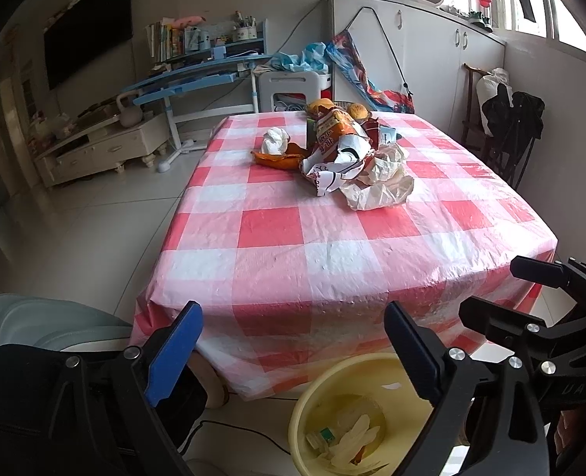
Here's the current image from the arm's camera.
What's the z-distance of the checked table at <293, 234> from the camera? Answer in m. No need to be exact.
0.21 meters

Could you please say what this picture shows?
It shows a room with a table under a checked cover, a pile of wrappers and crumpled items on top, and a round tub on the floor in front, with black gripper parts at the edges.

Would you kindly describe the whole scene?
A long table with a red and white checked cover stands in the middle of a room with a grey tiled floor, and crumpled wrappers and paper are heaped toward its far end. Behind it are a blue-topped desk, white cabinets and a chair with dark fabric hanging on it, while a low drawer unit stands on the left. Black gripper parts frame the near edge, with a pale tub holding some litter on the floor between them.

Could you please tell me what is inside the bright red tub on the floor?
The tub is pale yellow, not red; it holds some crumpled litter.

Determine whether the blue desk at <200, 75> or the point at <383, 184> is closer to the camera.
the point at <383, 184>

